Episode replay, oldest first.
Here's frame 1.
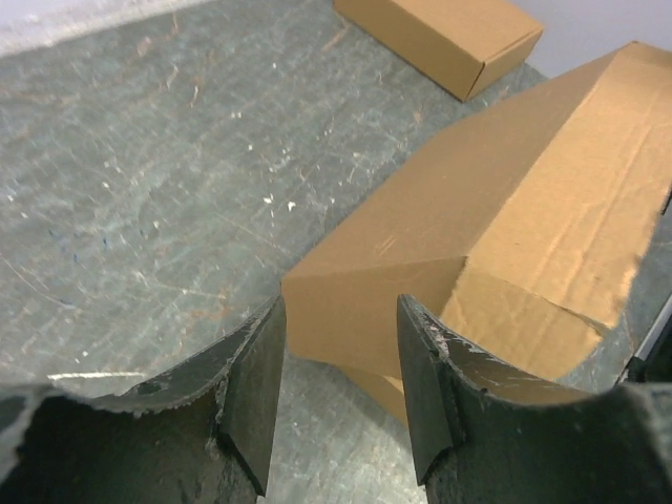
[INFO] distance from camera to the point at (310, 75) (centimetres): 54
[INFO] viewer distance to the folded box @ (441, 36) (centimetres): 54
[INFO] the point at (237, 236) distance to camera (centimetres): 40
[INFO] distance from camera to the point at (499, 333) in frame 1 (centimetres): 17
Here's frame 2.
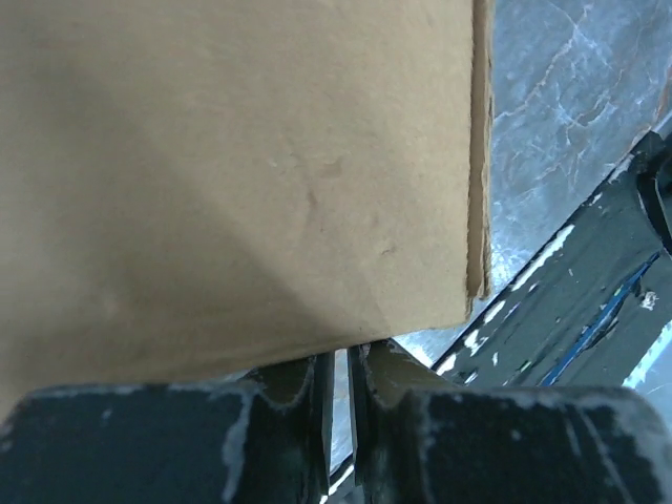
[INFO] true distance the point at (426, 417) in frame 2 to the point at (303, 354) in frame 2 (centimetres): 6
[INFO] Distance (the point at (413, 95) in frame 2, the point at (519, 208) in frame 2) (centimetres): 9
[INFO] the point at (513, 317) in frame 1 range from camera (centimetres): 17
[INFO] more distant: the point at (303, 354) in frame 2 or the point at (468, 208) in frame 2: point at (468, 208) in frame 2
